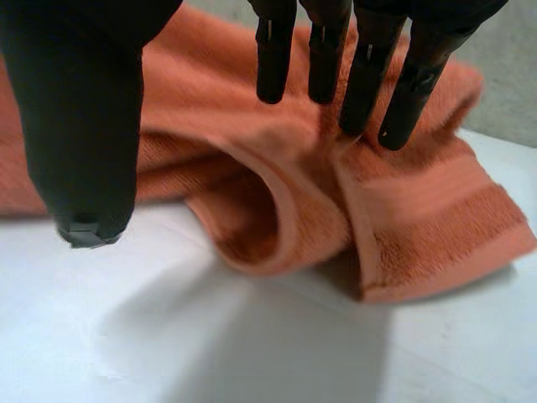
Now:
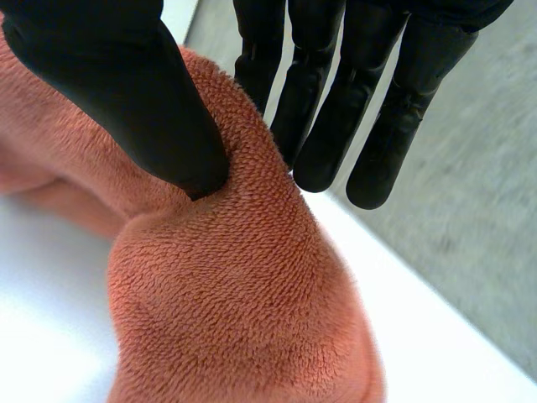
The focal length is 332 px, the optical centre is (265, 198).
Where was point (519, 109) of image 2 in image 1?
out of view
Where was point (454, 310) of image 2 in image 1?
[467, 130]
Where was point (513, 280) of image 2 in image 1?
[508, 75]
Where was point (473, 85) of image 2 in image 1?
out of view
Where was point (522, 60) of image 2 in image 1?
out of view
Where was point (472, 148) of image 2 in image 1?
out of view
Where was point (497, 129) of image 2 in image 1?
out of view
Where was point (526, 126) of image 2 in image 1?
out of view
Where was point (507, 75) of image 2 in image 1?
out of view
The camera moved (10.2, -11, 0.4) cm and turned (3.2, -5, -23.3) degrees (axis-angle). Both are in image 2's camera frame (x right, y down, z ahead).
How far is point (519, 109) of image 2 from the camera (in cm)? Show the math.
Match in image 1: out of view, so can't triangulate
Depth ≈ 45.4 cm
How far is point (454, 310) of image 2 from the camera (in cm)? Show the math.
Match in image 1: (467, 130)
Lens distortion: small
Without the rotation = (467, 130) rotated by (-3.2, 5, 23.3) degrees = (515, 241)
Disparity in y = 241 - 310 = -69 px
Pixels from centre = 241 - 198 = 43 px
Depth = (focal length × move down - pixels from centre × move ahead) / disparity = (332 × (-11) - 43 × 0.4) / (-69) = (-3652 - 17.2) / (-69) = -3669.2 / (-69) = 53.2 cm
